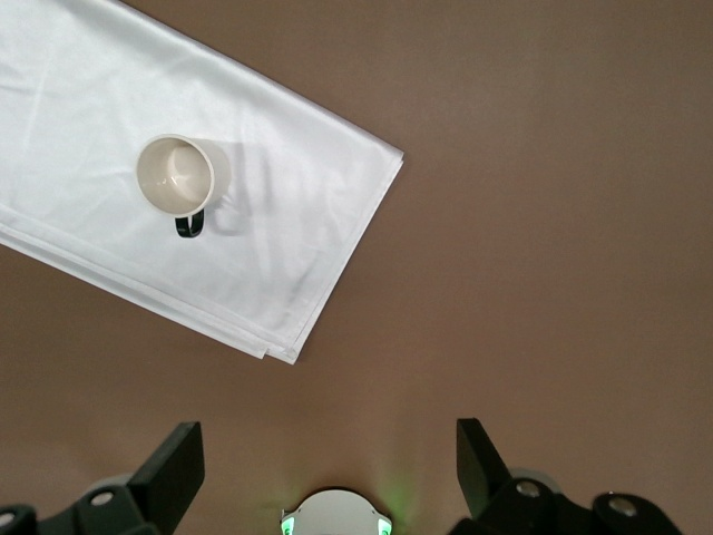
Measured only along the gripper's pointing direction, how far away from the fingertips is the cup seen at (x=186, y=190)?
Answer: Projected onto the approach axis, the distance from the fingertips to the cup seen at (x=186, y=190) comes to 334 millimeters.
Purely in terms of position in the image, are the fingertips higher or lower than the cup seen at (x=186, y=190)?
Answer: In the image, the fingertips appear lower than the cup seen at (x=186, y=190).
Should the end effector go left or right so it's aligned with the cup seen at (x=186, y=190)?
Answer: To reach the cup seen at (x=186, y=190), the hand has to go left.
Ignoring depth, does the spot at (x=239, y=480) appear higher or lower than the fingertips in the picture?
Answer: In the picture, the spot at (x=239, y=480) appears lower than the fingertips.
